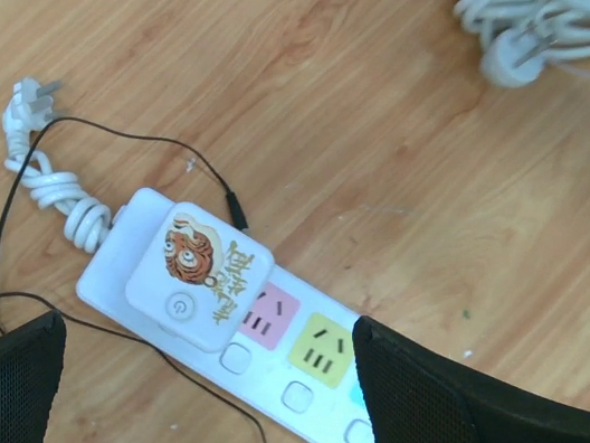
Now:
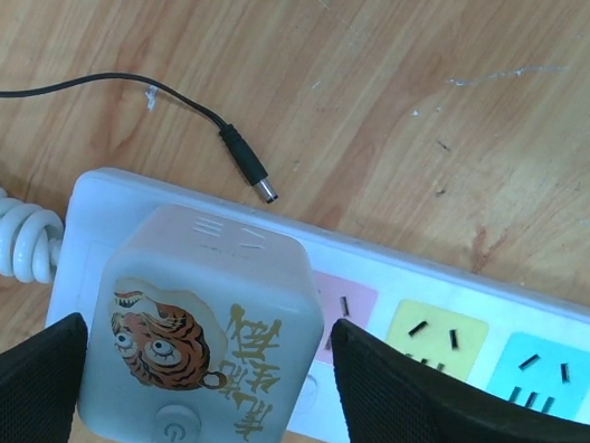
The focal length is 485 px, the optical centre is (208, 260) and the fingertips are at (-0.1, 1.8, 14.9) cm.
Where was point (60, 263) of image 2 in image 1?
[105, 242]
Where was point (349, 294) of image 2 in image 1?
[283, 300]
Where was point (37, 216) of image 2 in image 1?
[101, 206]
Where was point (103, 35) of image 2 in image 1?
[172, 123]
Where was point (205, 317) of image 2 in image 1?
[216, 244]
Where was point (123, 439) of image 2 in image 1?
[147, 309]
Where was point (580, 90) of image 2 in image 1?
[430, 230]
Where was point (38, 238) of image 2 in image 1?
[97, 220]
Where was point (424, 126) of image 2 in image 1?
[343, 227]
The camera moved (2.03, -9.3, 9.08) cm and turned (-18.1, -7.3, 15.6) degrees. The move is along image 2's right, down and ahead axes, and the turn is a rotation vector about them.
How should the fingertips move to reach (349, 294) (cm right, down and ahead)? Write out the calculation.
Same point in image 1: (283, 300)
Lens distortion: small
Without the rotation = (283, 300) rotated by (18.1, 7.3, -15.6) degrees = (338, 113)
Parallax in y = 113 - 294 = -181 px
Pixels from centre = 113 - 260 = -147 px
Depth = (focal length · move down - pixels from centre · move ahead) / parallax = (485 · (-9.3) - (-147) · 9.08) / (-181) = (-4510.5 - (-1334.76)) / (-181) = -3175.74 / (-181) = 17.5 cm
Right of the camera = (x - centre x) · depth / focal length = (349 - 208) · 17.5 / 485 = 5.1 cm
Down from the camera = (y - centre y) · depth / focal length = (294 - 260) · 17.5 / 485 = 1.2 cm
From the fingertips = (right, down, depth) - fingertips = (5.1, 1.2, 17.5) - (-0.1, 1.8, 14.9) = (5.2, -0.6, 2.6) cm
Between the fingers? no
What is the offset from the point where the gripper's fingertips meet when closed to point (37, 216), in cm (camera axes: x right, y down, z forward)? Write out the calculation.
Same point in image 1: (101, 206)
Lens distortion: small
Without the rotation = (101, 206) rotated by (18.1, 7.3, -15.6) degrees = (125, 70)
Parallax in y = 70 - 216 = -146 px
Pixels from centre = 70 - 260 = -190 px
Depth = (focal length · move down - pixels from centre · move ahead) / parallax = (485 · (-9.3) - (-190) · 9.08) / (-146) = (-4510.5 - (-1725.2)) / (-146) = -2785.3 / (-146) = 19.1 cm
Right of the camera = (x - centre x) · depth / focal length = (37 - 208) · 19.1 / 485 = -6.7 cm
Down from the camera = (y - centre y) · depth / focal length = (216 - 260) · 19.1 / 485 = -1.7 cm
From the fingertips = (right, down, depth) - fingertips = (-6.7, -1.7, 19.1) - (-0.1, 1.8, 14.9) = (-6.6, -3.5, 4.2) cm
Between the fingers? no
